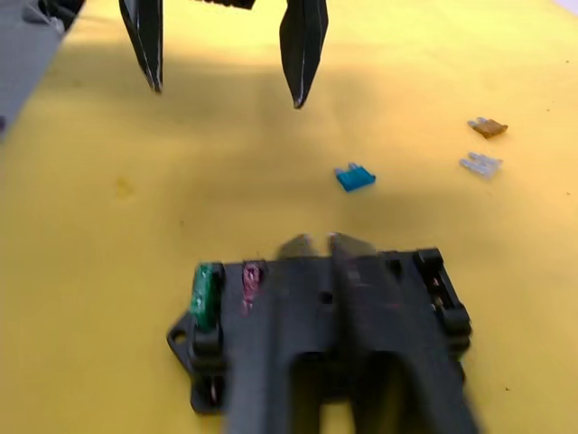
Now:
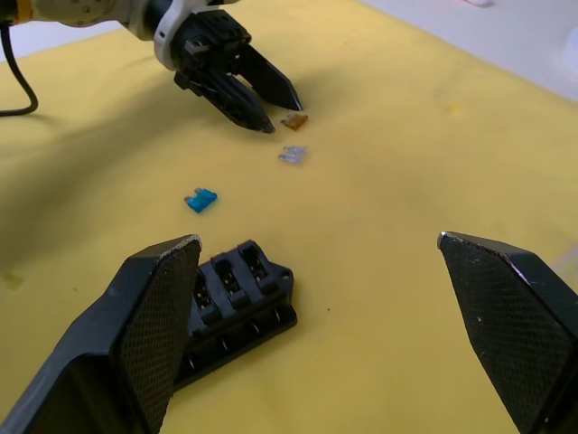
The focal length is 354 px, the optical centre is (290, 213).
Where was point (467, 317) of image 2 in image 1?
on the gripper
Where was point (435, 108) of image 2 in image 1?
out of view
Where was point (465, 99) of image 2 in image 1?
out of view
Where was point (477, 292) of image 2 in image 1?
on the gripper
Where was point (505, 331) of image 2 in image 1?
on the gripper
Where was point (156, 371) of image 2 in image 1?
on the gripper
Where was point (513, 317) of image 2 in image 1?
on the gripper
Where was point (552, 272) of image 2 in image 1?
on the gripper
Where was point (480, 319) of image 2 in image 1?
on the gripper
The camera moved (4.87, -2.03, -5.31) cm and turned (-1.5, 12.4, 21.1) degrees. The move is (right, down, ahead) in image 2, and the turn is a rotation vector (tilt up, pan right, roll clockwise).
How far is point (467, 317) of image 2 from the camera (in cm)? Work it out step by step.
Same point in image 1: it moves with the camera, so can't triangulate
Depth by eye ~ 9.0 cm
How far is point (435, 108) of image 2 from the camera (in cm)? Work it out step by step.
Same point in image 1: out of view, so can't triangulate
Depth by eye ~ 33.1 cm
